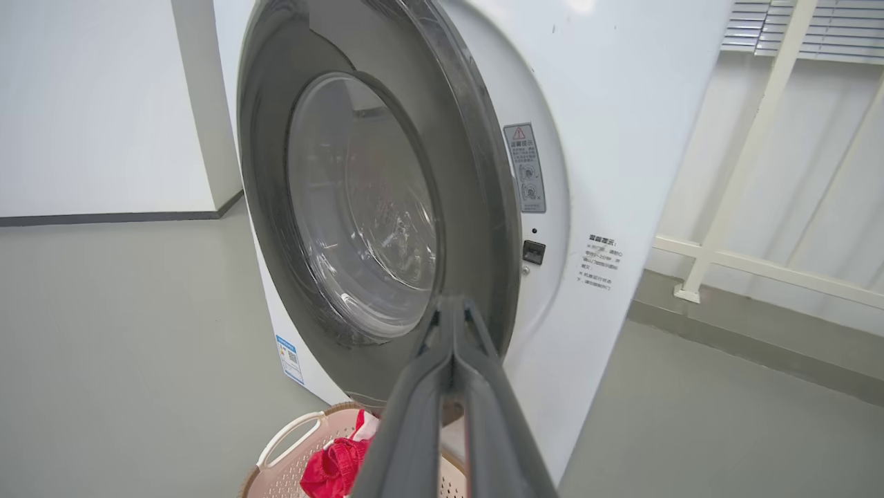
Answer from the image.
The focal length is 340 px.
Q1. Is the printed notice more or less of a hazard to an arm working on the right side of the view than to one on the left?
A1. more

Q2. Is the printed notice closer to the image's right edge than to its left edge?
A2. yes

